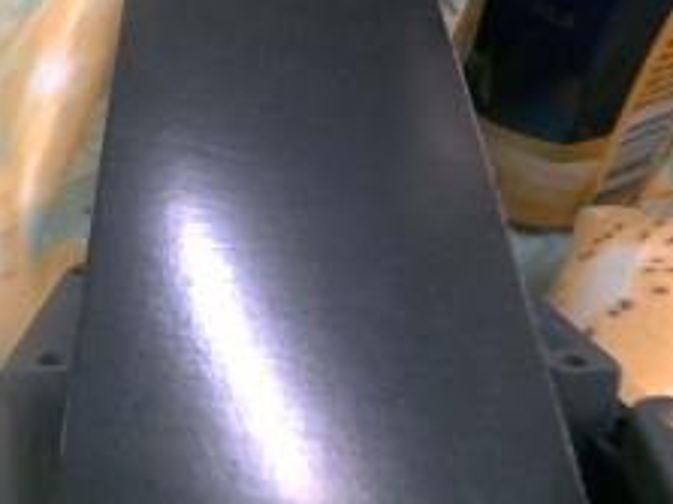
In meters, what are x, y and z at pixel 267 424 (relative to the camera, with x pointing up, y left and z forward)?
(-0.017, 0.007, 0.066)

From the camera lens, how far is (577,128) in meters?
0.150

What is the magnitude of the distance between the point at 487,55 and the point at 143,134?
9.5cm

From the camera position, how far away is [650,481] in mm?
69

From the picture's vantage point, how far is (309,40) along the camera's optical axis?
9.8 centimetres

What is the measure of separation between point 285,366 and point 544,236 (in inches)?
4.80

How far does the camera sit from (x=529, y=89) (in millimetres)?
149

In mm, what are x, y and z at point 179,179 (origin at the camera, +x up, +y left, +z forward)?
(9, 20, 81)

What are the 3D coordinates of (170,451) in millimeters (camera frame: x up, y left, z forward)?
(-20, 16, 63)

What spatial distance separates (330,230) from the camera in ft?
0.263

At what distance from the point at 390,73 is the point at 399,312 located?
38mm

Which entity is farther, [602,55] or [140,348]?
[602,55]

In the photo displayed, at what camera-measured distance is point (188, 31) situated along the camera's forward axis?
0.095 m

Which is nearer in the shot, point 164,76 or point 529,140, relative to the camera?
point 164,76

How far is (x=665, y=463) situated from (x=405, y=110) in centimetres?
5.2

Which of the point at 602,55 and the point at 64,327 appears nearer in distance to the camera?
the point at 64,327

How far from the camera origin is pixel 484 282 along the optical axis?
7.9cm

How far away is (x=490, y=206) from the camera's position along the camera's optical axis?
86 mm

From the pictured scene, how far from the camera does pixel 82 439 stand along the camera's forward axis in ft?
0.202

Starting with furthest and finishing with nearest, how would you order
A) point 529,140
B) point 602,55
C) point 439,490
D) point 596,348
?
point 529,140, point 602,55, point 596,348, point 439,490

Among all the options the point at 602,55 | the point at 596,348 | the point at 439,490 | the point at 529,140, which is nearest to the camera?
the point at 439,490

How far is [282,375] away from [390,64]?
0.166 ft
